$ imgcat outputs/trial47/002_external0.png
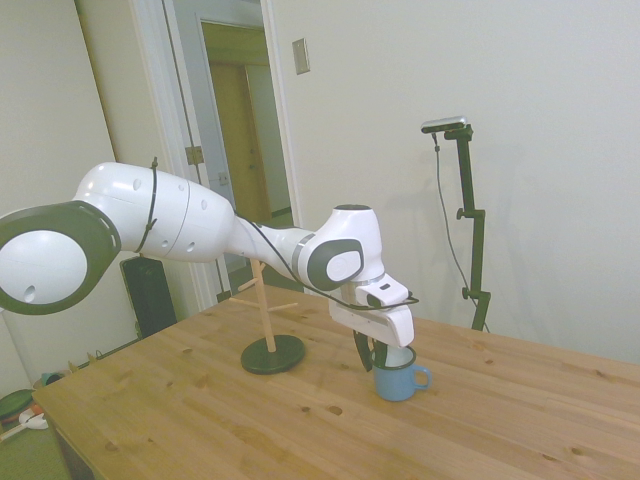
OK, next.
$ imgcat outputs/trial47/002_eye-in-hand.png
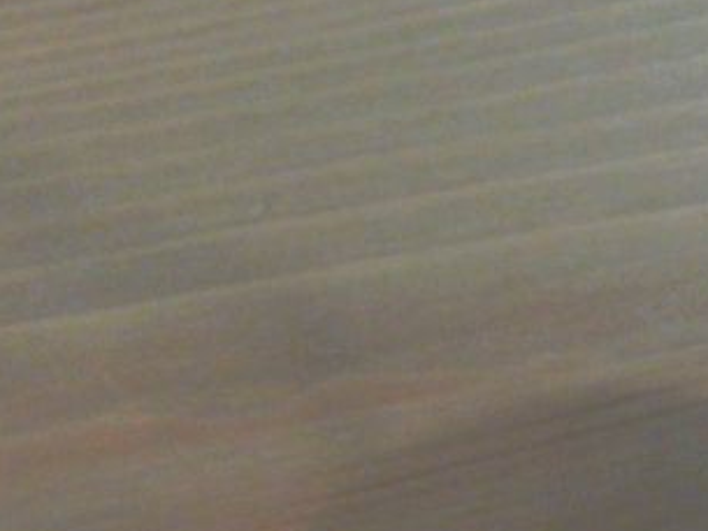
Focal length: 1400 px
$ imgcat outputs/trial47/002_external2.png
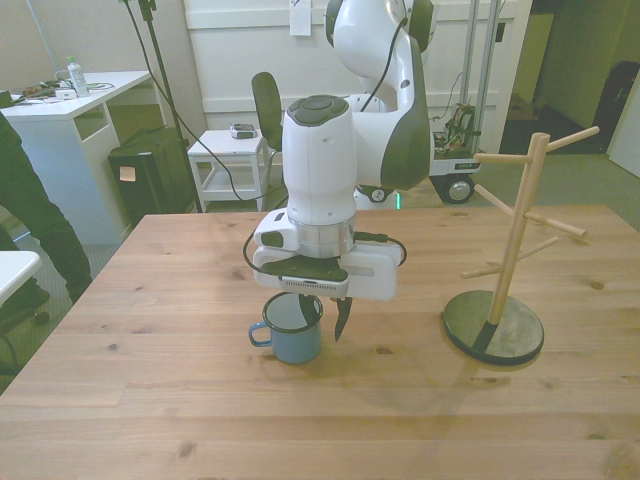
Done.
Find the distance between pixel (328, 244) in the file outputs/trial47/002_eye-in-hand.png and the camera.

16.9 cm.

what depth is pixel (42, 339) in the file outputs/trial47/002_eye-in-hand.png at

16.8 cm.

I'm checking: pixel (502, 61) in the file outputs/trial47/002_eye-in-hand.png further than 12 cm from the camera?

Yep.

